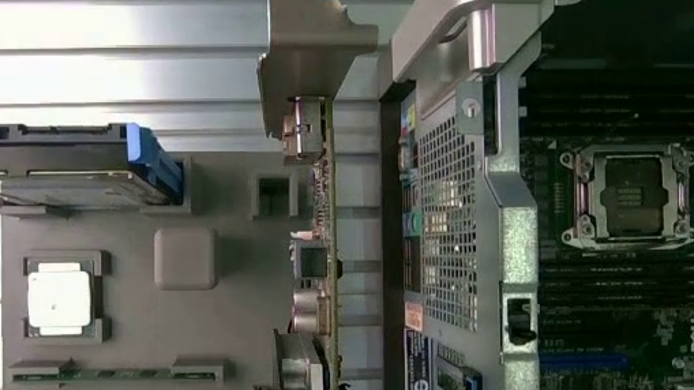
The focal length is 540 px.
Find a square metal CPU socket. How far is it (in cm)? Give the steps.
Position in the image: (631, 201)
Endpoints: (574, 199), (689, 195)
Size in the image = √((689 − 574)² + (199 − 195)²) = 115 px
Physical size ≈ 8.5 cm
Depth = focal length × physical size / size in the image = 540 × 8.5 / 115 = 39.9 cm
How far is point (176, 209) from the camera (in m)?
0.350
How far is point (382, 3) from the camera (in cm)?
39.5
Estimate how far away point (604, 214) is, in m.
0.378
